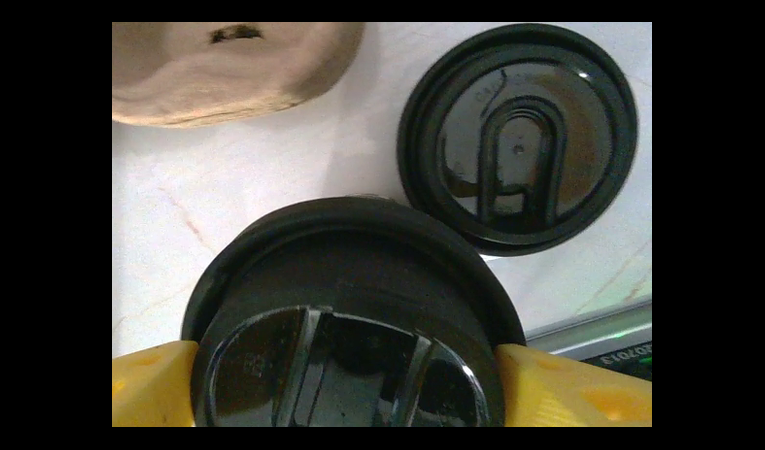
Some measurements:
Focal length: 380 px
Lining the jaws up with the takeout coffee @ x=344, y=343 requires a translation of 0.1 cm to the left and 1.2 cm up.
